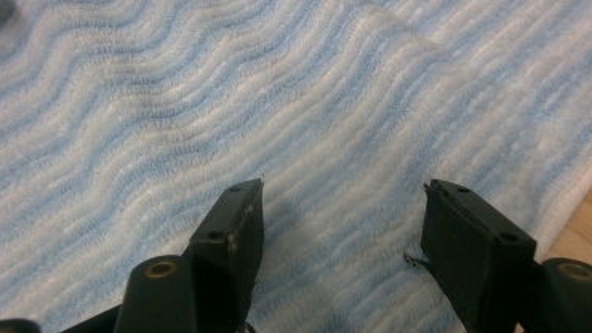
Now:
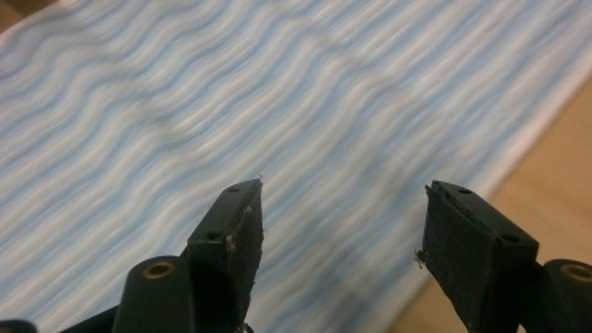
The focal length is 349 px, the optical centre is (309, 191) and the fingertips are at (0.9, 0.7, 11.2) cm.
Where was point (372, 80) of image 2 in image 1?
[414, 47]
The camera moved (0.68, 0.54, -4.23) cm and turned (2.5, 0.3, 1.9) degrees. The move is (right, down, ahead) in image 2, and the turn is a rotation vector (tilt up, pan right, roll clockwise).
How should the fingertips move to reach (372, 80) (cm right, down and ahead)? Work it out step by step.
Match in image 1: (414, 47)
Lens distortion: small
Corrected for the turn = (414, 47) rotated by (-2.5, -0.3, -1.9) degrees = (406, 61)
Shift in x = 406 − 372 = 34 px
Pixels from centre = 406 − 309 = 97 px
Depth = (focal length × move right − pixels from centre × move ahead) ÷ shift = (349 × 0.68 − 97 × (-4.23)) ÷ 34 = (237.32 − (-410.31)) ÷ 34 = 647.63 ÷ 34 = 19.0 cm
Right of the camera = (x − centre x) × depth ÷ focal length = (372 − 309) × 19.0 ÷ 349 = 3.4 cm
Down from the camera = (y − centre y) × depth ÷ focal length = (80 − 191) × 19.0 ÷ 349 = -6.0 cm
From the fingertips = (right, down, depth) − fingertips = (3.4, -6.0, 19.0) − (0.9, 0.7, 11.2) = (2.5, -6.7, 7.8) cm
Between the fingers? no
